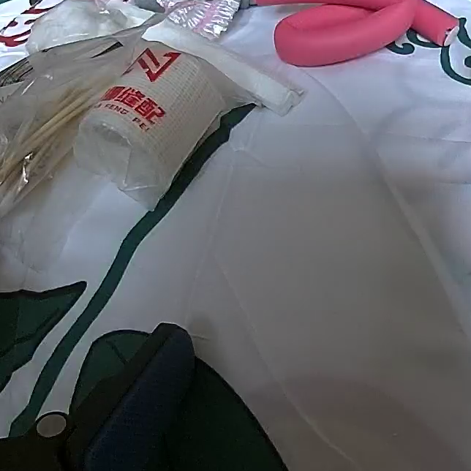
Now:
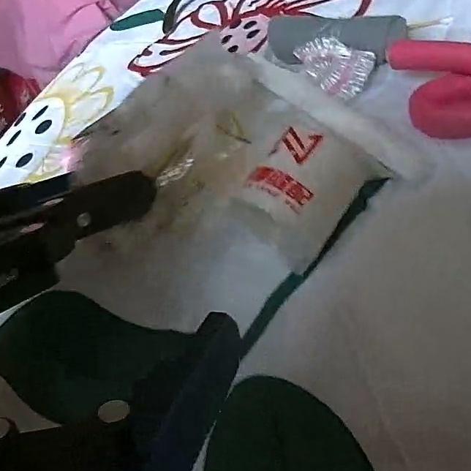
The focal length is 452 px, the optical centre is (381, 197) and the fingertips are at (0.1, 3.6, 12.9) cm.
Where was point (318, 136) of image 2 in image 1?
[175, 54]
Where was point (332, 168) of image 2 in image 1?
[188, 86]
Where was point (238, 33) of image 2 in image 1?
out of view
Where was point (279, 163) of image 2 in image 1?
[130, 81]
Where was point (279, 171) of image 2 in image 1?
[130, 88]
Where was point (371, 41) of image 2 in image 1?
out of view
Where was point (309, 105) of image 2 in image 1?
[170, 45]
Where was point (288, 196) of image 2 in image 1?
[138, 113]
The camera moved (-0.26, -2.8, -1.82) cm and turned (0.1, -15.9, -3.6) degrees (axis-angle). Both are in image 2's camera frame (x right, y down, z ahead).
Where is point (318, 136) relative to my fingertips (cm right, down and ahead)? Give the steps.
Match in image 1: (175, 54)
Lens distortion: too large to triangulate
Estimated depth: about 16.7 cm
Right of the camera = (x - centre x) * depth / focal length = (318 - 381) * 16.7 / 452 = -2.3 cm
Down from the camera = (y - centre y) * depth / focal length = (136 - 197) * 16.7 / 452 = -2.3 cm
Offset = (right, down, depth) - fingertips = (-2.3, -2.3, 16.7) - (0.1, 3.6, 12.9) = (-2.4, -5.9, 3.8) cm
Between the fingers? no
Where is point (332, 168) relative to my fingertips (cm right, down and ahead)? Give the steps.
Match in image 1: (188, 86)
Lens distortion: too large to triangulate
Estimated depth: about 16.6 cm
Right of the camera = (x - centre x) * depth / focal length = (332 - 381) * 16.6 / 452 = -1.8 cm
Down from the camera = (y - centre y) * depth / focal length = (168 - 197) * 16.6 / 452 = -1.1 cm
Offset = (right, down, depth) - fingertips = (-1.8, -1.1, 16.6) - (0.1, 3.6, 12.9) = (-1.9, -4.7, 3.7) cm
Between the fingers? no
